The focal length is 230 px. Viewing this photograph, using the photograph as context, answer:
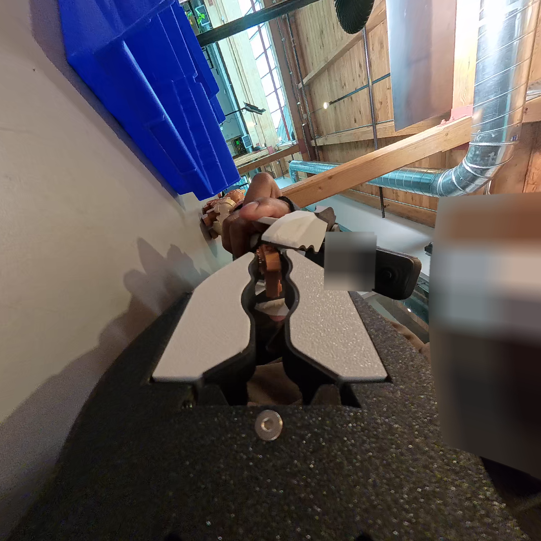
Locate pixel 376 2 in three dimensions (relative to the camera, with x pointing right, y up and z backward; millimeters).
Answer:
(1251, 3170, -2684)

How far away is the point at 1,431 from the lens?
0.07m

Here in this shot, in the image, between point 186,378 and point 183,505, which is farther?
point 186,378

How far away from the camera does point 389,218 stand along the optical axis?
3.68 m

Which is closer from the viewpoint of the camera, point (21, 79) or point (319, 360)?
point (319, 360)

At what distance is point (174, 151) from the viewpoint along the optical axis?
27.6 cm

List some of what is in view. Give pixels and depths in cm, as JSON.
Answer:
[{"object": "slanted timber beam", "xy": [380, 164], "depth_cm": 183.7}]

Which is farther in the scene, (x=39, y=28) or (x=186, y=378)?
(x=39, y=28)

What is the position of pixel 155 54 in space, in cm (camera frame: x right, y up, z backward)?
(-20.3, 38.3, -40.2)

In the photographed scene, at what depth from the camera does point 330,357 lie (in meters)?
0.07

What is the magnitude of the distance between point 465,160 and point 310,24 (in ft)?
14.68

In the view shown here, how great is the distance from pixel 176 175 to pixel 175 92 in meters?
0.24

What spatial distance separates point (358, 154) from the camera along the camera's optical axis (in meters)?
4.43

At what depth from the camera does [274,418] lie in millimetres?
52

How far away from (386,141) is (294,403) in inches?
168.22

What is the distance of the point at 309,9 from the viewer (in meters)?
4.06

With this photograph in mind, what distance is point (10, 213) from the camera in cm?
9.4

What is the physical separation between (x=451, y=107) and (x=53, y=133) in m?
2.80
